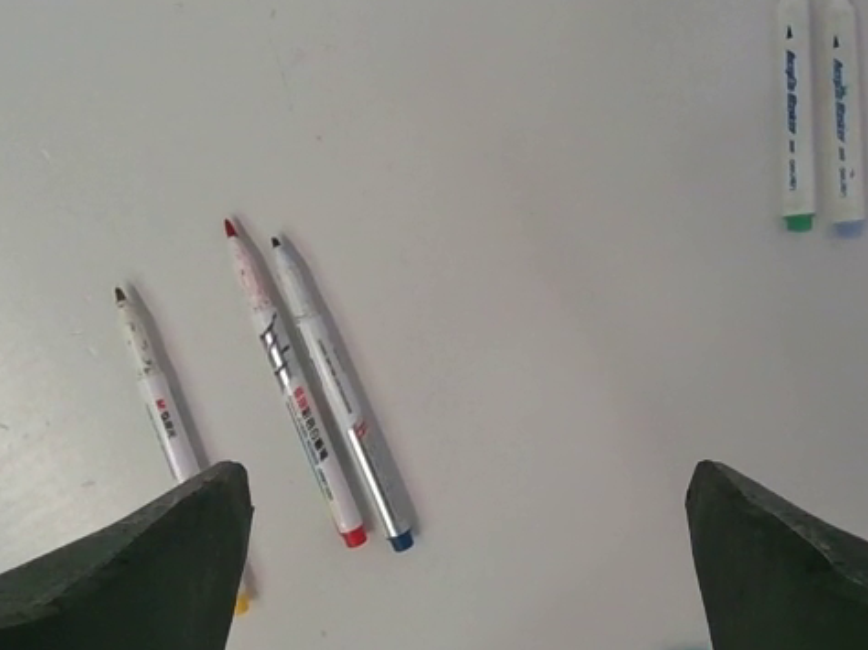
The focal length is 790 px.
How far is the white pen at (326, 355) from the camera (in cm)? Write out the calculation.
Actual size ≈ 13.2 cm
Edge pixels: (275, 237), (409, 548)
Size in the image = √((409 - 275)² + (548 - 237)²) = 339 px
Distance from the camera = focal length × actual size / size in the image = 790 × 13.2 / 339 = 30.8 cm
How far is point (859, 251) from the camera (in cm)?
34.1
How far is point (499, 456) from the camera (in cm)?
32.7
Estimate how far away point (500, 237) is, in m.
0.314
